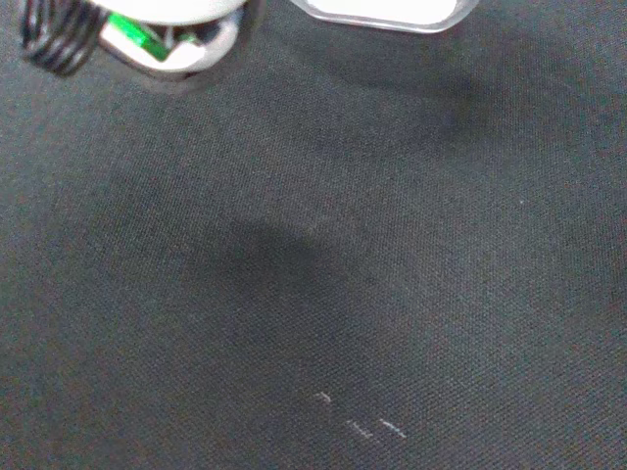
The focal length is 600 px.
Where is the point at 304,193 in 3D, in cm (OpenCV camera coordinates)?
(-0.3, -1.1, 14.7)

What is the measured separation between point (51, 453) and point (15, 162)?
0.07 m

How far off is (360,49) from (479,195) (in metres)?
0.06

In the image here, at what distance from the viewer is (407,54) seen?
17.1 centimetres

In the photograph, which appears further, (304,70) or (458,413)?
(304,70)

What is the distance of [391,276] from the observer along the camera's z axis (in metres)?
0.14

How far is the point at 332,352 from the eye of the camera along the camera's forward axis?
0.13 m

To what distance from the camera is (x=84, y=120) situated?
0.512 feet

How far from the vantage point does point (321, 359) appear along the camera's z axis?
12.7 cm

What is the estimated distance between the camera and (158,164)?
0.15m

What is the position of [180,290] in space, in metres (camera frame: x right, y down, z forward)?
(-0.030, 0.012, 0.134)

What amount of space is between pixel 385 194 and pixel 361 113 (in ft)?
0.09

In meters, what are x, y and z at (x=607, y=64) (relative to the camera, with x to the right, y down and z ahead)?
(0.082, -0.049, 0.171)

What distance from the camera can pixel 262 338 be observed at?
129 mm

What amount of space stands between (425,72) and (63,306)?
0.364 feet

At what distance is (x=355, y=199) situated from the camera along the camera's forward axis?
147 millimetres

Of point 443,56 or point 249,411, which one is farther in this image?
point 443,56

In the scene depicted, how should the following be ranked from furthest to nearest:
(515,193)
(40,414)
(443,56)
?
(443,56), (515,193), (40,414)

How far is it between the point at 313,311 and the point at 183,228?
3.7 cm

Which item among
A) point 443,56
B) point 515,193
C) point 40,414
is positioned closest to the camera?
point 40,414

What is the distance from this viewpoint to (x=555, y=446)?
120 millimetres

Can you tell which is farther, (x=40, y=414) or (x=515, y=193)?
(x=515, y=193)

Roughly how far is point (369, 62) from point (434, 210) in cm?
5.0
